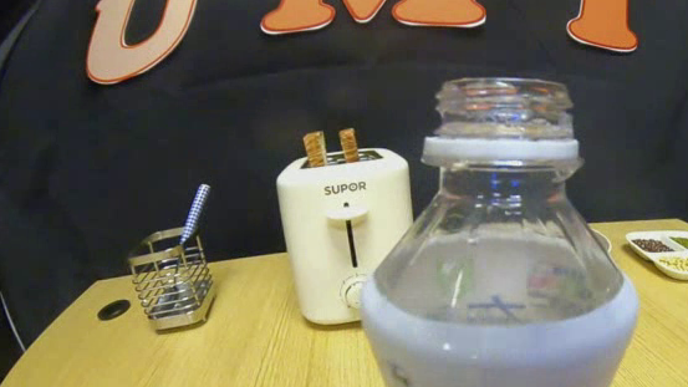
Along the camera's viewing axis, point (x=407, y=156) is 608mm out.
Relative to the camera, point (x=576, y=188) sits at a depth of 616mm.
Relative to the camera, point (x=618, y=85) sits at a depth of 584mm.
